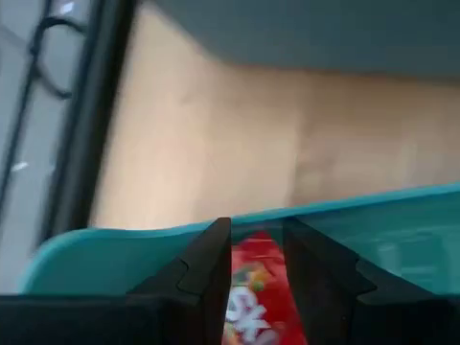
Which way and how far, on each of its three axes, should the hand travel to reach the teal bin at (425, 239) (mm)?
right 71; down 15; forward 19

